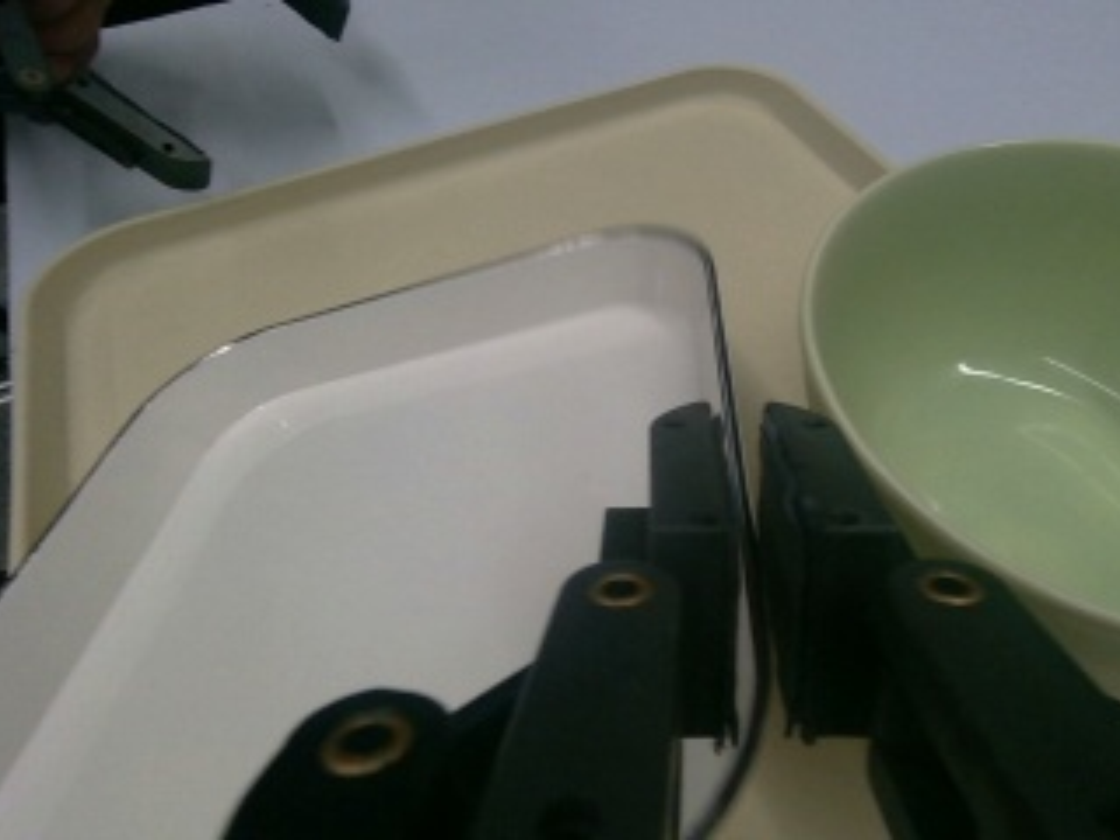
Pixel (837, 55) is 0.0 centimeters above the table.
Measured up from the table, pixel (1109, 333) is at 2.3 centimeters.
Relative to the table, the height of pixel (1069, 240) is 4.5 centimeters.
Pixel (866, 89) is 0.0 centimeters above the table.
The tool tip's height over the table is 7.4 centimeters.
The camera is 16.7 centimeters above the table.
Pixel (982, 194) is 5.6 centimeters above the table.
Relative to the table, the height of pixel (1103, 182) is 5.9 centimeters.
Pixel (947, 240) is 4.6 centimeters above the table.
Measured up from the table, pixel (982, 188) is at 5.8 centimeters.
